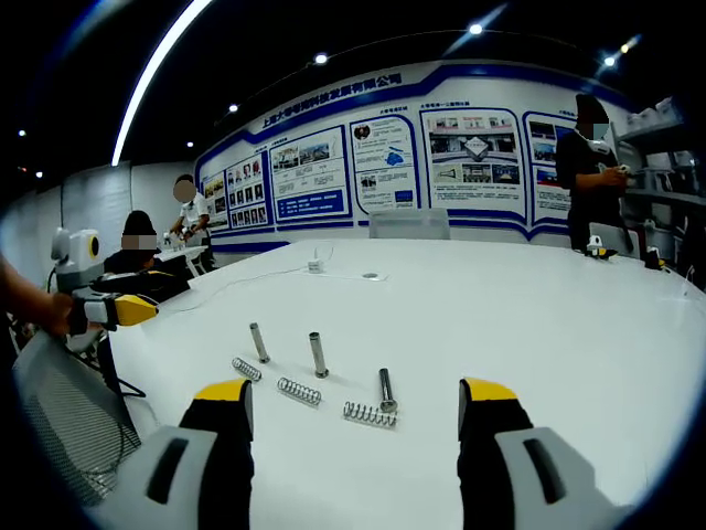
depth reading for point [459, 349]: 28 centimeters.
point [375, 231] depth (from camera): 123 centimeters.
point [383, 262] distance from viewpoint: 74 centimeters.
